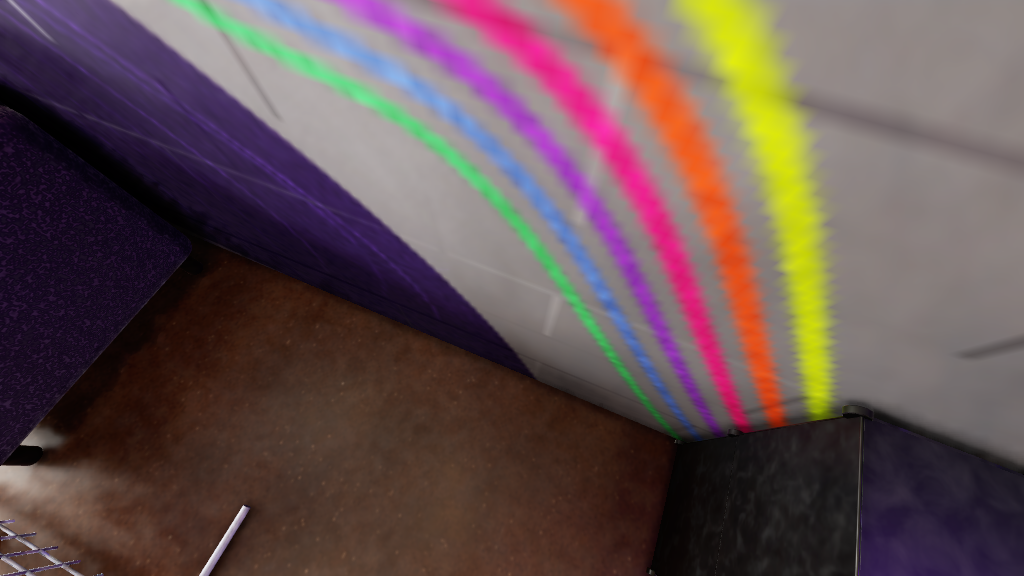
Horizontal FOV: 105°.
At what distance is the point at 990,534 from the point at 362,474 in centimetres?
116.7

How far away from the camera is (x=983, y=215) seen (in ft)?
0.87

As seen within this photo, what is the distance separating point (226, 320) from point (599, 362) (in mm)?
1172

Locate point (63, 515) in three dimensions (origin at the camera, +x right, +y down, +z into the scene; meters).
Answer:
(-1.159, 0.588, 1.016)

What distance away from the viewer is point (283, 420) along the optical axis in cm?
112.2

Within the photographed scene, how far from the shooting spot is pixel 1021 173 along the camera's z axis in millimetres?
236

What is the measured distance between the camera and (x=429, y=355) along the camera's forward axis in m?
1.21

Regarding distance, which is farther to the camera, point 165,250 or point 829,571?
point 165,250

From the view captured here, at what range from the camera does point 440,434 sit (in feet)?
3.65

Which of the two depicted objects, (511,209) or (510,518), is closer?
(511,209)

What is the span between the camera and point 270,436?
1.10 metres

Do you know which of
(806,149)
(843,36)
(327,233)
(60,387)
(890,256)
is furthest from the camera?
(60,387)

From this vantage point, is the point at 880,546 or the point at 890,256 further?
the point at 880,546

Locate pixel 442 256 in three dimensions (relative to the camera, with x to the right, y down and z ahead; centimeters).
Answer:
(-12.0, -5.4, 67.8)

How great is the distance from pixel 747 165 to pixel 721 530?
747 mm

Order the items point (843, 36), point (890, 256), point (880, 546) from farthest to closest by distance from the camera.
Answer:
point (880, 546), point (890, 256), point (843, 36)

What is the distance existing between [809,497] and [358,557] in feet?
3.24

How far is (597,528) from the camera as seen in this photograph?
3.341ft

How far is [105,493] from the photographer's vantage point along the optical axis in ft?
3.41

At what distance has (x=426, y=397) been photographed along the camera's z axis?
1.16 meters

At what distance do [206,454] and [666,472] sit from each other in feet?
4.15

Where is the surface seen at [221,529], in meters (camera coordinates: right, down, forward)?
(-0.744, 0.619, 1.007)

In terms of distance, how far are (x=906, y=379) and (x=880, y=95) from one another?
1.290 ft
